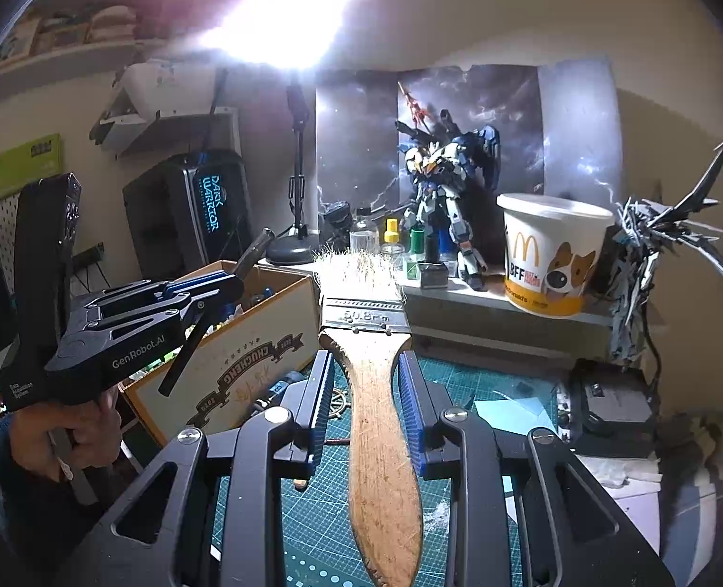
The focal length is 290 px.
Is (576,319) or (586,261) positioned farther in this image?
(576,319)

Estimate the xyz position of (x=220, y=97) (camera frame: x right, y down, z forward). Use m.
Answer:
(-0.395, -0.543, 0.611)

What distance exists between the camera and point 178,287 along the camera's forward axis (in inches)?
6.88

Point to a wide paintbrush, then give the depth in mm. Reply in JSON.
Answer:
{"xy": [371, 384], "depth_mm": 109}

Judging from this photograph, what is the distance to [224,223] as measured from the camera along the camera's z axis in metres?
0.618

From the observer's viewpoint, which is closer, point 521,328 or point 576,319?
point 576,319

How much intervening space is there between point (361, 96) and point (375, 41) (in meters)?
0.149

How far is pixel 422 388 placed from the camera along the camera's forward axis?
3.79 inches

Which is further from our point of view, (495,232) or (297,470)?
(495,232)

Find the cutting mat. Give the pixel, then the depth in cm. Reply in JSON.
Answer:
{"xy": [318, 516], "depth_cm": 25.3}

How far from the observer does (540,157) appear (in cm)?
40.4

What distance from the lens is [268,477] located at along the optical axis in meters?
0.057

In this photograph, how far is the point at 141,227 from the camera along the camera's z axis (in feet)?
2.298

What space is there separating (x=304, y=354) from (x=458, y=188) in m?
0.372

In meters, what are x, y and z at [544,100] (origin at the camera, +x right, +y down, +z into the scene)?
(0.320, -0.334, 0.352)

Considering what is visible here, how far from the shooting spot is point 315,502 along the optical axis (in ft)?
0.885

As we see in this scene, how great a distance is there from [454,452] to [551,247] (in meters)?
0.313

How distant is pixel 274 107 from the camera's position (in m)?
0.605

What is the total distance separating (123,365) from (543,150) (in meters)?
0.594
